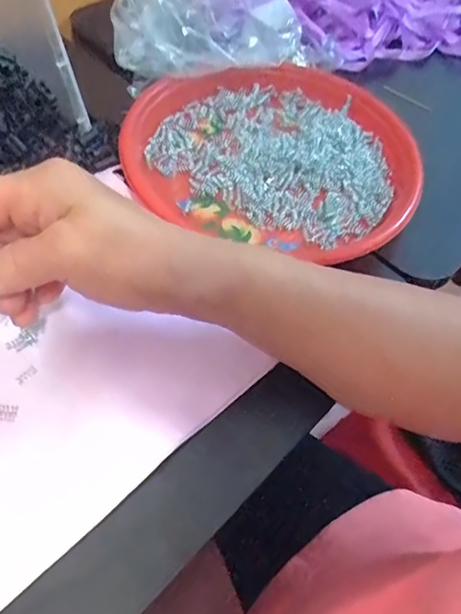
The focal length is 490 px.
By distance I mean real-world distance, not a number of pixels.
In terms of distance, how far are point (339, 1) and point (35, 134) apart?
32.6cm

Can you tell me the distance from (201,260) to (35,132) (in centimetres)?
23.0

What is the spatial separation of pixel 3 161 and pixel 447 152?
0.855 metres

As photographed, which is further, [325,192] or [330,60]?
[330,60]

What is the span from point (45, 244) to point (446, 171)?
101.7cm

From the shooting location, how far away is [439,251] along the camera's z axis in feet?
4.626

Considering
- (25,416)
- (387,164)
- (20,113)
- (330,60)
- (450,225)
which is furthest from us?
(450,225)

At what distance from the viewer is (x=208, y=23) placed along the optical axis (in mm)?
479

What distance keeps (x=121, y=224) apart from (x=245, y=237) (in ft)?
0.520

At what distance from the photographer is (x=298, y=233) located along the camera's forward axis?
37.5 cm

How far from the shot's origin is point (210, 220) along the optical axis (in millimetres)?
378

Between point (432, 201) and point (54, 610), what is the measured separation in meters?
1.150

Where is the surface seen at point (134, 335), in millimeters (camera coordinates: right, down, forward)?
(-59, 18, 301)

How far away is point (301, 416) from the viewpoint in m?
0.338

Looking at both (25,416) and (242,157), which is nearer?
(25,416)

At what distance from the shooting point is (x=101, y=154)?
39.8 cm

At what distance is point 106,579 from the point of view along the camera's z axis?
312 millimetres

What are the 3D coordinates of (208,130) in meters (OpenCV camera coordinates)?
(-0.019, -0.156, 0.432)

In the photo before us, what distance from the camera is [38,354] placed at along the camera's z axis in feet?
1.037

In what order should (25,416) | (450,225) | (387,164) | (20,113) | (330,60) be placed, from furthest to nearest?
(450,225)
(330,60)
(387,164)
(20,113)
(25,416)

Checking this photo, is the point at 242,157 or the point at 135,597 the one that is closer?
the point at 135,597

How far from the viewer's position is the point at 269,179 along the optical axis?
1.295ft

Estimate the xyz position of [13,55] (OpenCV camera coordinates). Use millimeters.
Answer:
(-171, -198, 386)
